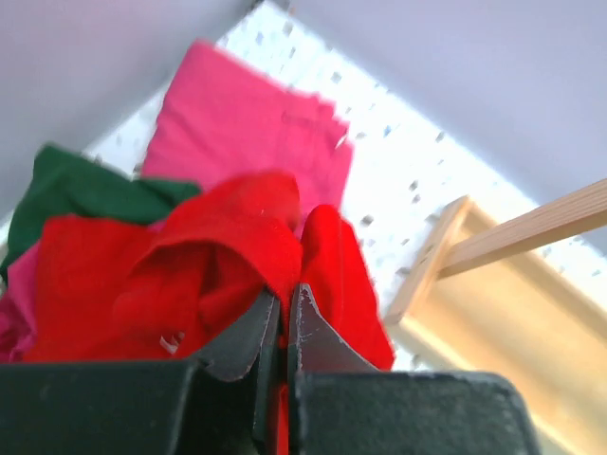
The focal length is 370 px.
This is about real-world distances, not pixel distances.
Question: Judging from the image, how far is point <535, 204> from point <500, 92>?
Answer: Around 219 millimeters.

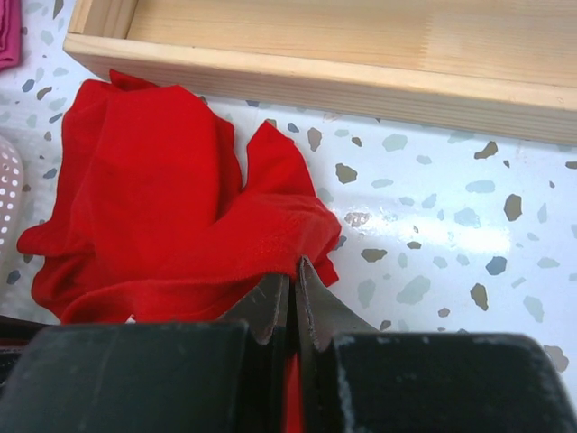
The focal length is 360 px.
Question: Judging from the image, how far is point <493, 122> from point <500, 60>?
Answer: Around 62 millimeters.

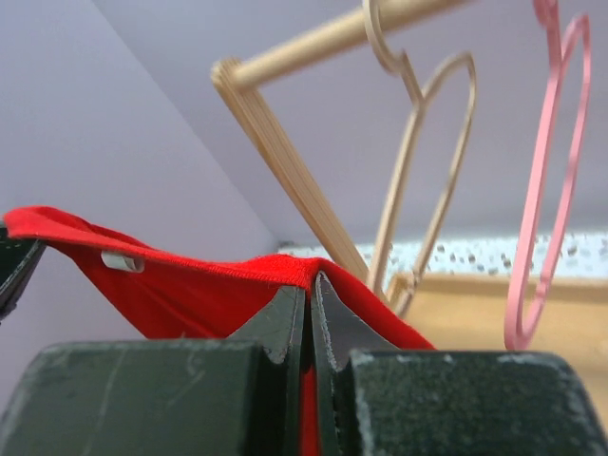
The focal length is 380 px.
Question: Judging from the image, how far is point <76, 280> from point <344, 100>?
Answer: Around 656 millimeters.

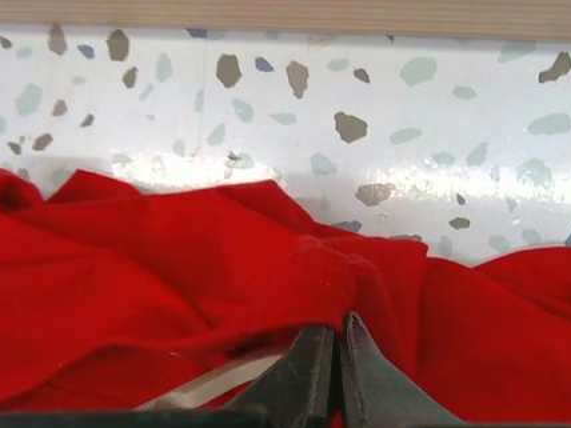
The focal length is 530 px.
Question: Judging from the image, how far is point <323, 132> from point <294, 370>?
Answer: Around 209 millimeters.

